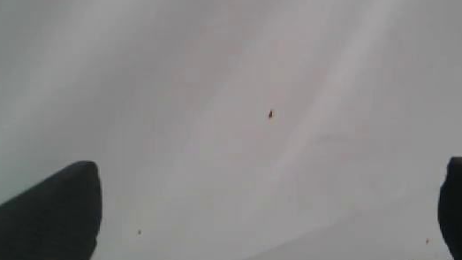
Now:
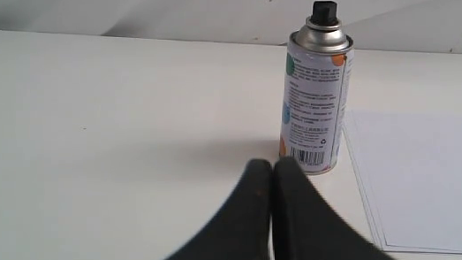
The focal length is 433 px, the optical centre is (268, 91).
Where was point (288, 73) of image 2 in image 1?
out of view
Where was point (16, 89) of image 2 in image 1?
out of view
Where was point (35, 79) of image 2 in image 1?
out of view
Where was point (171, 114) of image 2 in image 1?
out of view
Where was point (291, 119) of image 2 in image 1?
out of view
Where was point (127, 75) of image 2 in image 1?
out of view
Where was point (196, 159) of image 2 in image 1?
out of view
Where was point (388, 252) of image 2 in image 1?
out of view
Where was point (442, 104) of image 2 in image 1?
out of view
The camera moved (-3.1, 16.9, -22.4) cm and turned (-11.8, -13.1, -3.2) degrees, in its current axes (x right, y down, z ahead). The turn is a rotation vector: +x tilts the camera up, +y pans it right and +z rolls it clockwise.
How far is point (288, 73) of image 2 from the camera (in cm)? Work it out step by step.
Match in image 1: out of view, so can't triangulate
Depth ≈ 39.7 cm
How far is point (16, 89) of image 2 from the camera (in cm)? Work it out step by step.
Match in image 1: out of view, so can't triangulate
Depth ≈ 55.0 cm
